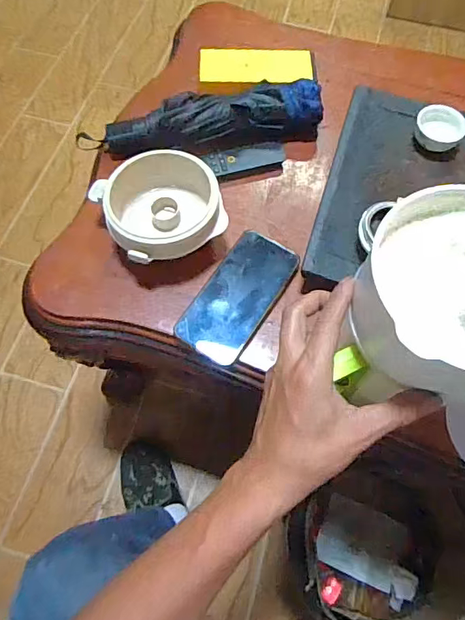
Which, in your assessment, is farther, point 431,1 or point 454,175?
point 431,1

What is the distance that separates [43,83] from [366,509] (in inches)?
50.64

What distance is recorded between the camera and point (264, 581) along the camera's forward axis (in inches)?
32.04

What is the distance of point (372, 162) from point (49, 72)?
1.101 meters

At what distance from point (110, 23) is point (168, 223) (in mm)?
1223

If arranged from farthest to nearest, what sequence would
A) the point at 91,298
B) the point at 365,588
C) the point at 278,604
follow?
the point at 278,604 → the point at 365,588 → the point at 91,298

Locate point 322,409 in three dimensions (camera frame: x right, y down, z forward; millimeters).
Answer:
(63, 69, 320)

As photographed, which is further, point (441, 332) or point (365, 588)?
point (365, 588)

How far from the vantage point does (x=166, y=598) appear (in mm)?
311

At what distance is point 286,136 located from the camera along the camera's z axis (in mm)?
584

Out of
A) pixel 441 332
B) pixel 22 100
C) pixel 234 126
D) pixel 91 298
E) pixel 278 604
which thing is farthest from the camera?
pixel 22 100

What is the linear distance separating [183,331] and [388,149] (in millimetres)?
334

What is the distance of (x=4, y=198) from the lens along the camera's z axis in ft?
3.701

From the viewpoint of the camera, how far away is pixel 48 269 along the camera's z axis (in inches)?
20.46

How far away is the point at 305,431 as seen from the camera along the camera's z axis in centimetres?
31.8

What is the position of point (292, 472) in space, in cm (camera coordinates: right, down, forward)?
(4.1, 11.1, 31.8)

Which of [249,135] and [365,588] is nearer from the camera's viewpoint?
[249,135]

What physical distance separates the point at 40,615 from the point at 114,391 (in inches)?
22.14

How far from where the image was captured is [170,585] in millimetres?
313

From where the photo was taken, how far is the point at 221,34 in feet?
2.248

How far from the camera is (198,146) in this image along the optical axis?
55.5cm

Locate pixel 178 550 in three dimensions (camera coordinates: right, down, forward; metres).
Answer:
(-0.037, 0.165, 0.322)

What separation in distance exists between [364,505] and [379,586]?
0.113m
